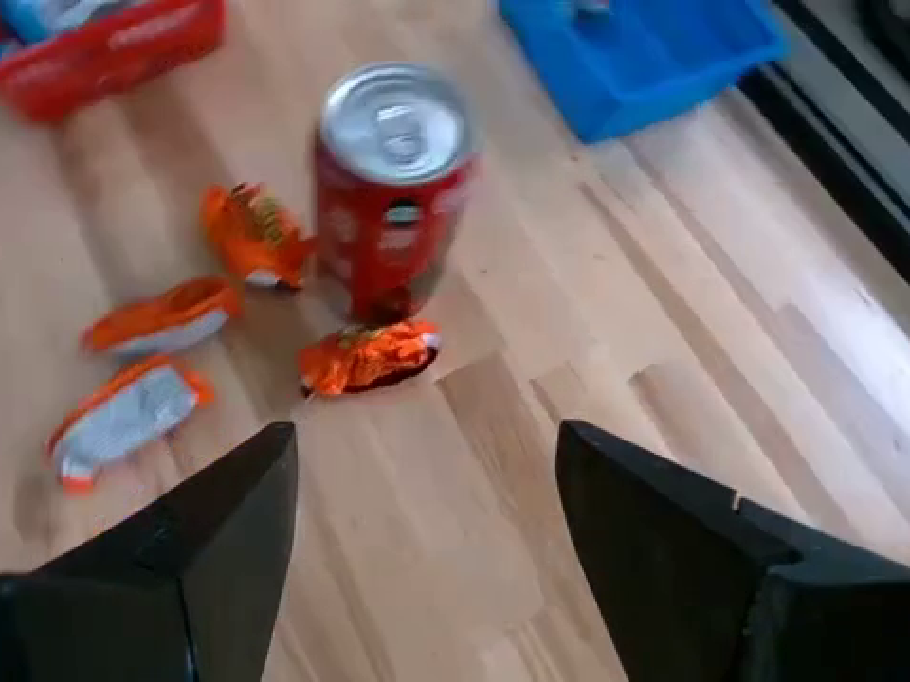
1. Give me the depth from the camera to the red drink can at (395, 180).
approximately 21.2 cm
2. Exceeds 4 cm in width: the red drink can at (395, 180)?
yes
